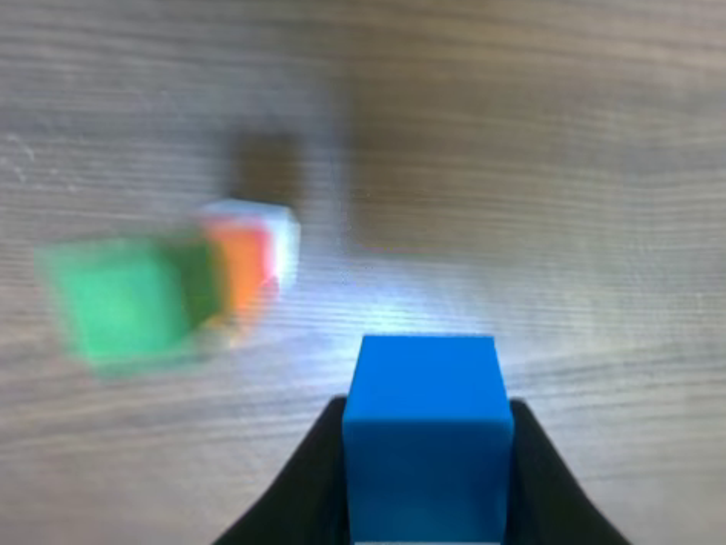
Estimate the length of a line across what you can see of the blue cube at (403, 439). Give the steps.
Real size ≈ 2.6 cm
Edges: (343, 439), (511, 439)
Apparent size = 511 − 343 = 168 px
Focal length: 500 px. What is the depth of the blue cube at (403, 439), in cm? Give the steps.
Distance from the camera = focal length × real size ÷ apparent size = 500 × 2.6 ÷ 168 = 7.7 cm
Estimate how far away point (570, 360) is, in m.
0.223
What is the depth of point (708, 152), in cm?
20.2
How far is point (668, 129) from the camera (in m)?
0.200
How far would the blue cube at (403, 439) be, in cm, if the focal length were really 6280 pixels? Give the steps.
Distance from the camera = focal length × real size ÷ apparent size = 6280 × 2.6 ÷ 168 = 97.2 cm
